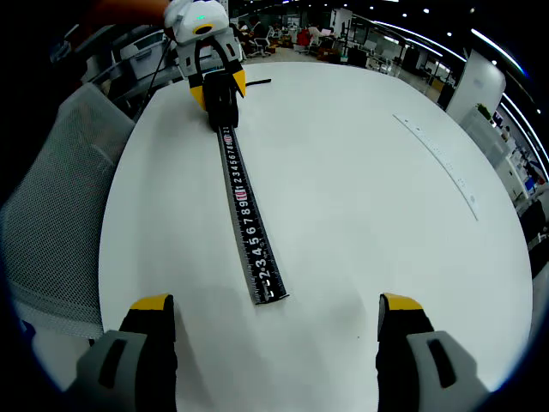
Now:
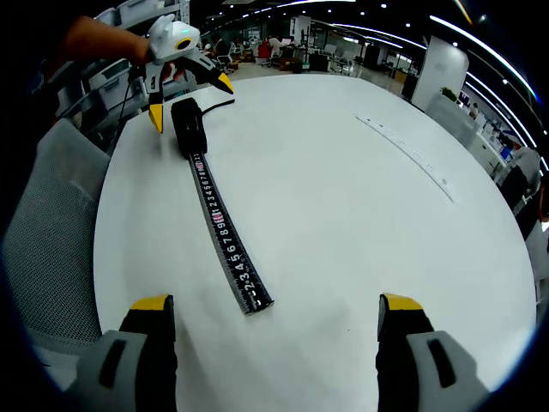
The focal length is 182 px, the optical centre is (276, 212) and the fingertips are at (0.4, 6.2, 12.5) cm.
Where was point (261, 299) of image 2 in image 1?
[274, 290]
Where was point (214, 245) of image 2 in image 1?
[233, 224]
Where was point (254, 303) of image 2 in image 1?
[266, 293]
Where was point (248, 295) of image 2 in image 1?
[261, 284]
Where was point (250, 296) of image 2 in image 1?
[264, 285]
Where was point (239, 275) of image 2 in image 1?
[255, 260]
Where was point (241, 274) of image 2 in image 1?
[257, 259]
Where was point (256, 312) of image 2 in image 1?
[267, 304]
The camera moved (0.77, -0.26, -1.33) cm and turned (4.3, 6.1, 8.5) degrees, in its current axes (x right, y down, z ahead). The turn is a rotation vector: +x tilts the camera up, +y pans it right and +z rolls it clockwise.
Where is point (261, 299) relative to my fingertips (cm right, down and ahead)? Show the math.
Match in image 1: (274, 290)
Lens distortion: small
Without the rotation = (274, 290) rotated by (-4.3, -6.1, -8.5) degrees = (267, 308)
Shift in y = 308 - 299 = 9 px, too small to triangulate
Depth by eye: about 13.4 cm
Right of the camera: about -1.3 cm
Down from the camera: about 7.0 cm
Offset = (right, down, depth) - fingertips = (-1.3, 7.0, 13.4) - (0.4, 6.2, 12.5) = (-1.7, 0.8, 0.9) cm
Would closing now pinch that exact spot? maybe
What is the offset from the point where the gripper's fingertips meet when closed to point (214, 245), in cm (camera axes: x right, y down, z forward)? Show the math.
Match in image 1: (233, 224)
Lens distortion: small
Without the rotation = (233, 224) rotated by (-4.3, -6.1, -8.5) degrees = (215, 246)
Shift in x = 215 - 214 = 1 px, too small to triangulate
Depth by eye: about 17.5 cm
Right of the camera: about -6.3 cm
Down from the camera: about 3.3 cm
Offset = (right, down, depth) - fingertips = (-6.3, 3.3, 17.5) - (0.4, 6.2, 12.5) = (-6.7, -2.9, 5.0) cm
Would closing now pinch that exact spot? no
